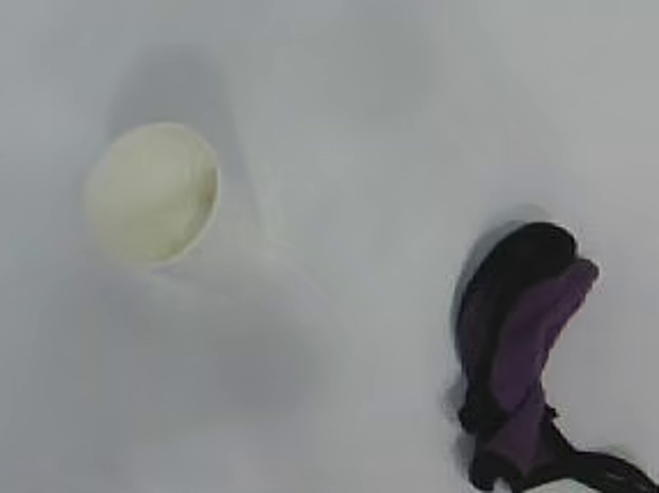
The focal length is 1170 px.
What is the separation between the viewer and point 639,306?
0.515 meters

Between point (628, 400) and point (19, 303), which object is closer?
point (628, 400)

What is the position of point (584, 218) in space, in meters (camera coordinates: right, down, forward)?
(0.115, -0.012, 0.535)

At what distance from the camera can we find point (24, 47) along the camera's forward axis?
66.5 centimetres

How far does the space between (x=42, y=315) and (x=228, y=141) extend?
133 millimetres

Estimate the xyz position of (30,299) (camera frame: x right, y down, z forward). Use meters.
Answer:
(-0.157, 0.028, 0.613)

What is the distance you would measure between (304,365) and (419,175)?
10.7 cm

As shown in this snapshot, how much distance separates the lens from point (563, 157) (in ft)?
1.803

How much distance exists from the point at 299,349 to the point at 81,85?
20.4 centimetres

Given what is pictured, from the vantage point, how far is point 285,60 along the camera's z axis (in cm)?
61.1

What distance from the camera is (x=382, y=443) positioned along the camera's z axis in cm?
53.3

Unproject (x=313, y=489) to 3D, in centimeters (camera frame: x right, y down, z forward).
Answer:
(-0.7, 11.1, 53.7)

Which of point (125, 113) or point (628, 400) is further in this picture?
point (125, 113)

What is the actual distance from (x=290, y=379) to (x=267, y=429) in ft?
0.085

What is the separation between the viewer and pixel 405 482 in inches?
20.66

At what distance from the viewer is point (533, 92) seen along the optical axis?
56.5 centimetres

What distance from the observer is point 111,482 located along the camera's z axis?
56.8cm

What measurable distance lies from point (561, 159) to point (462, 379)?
0.371ft

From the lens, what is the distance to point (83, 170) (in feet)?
2.058

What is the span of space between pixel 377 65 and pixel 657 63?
0.443ft
